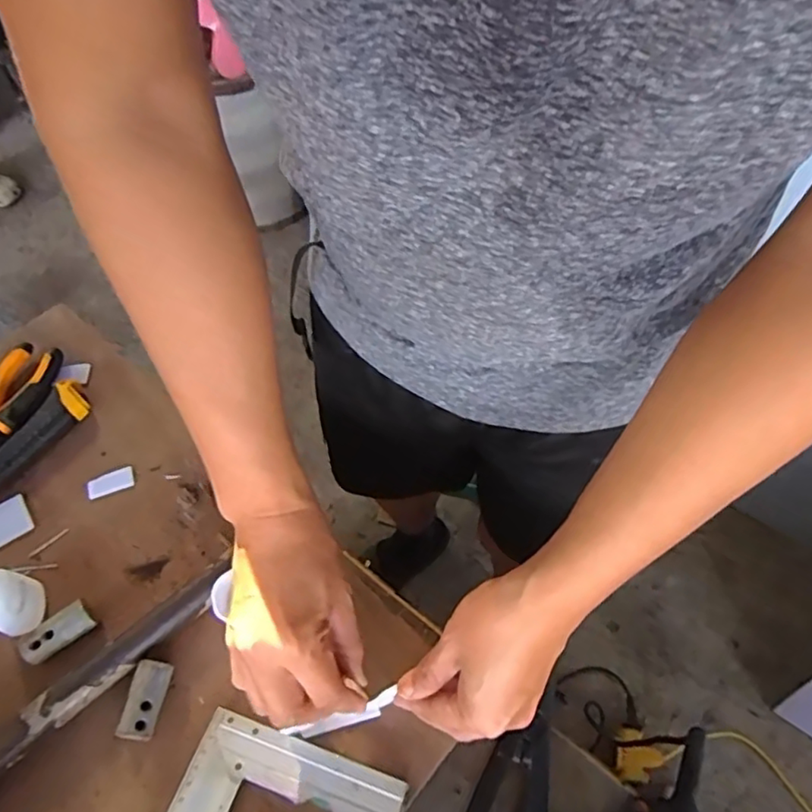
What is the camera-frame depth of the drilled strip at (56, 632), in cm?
46.7
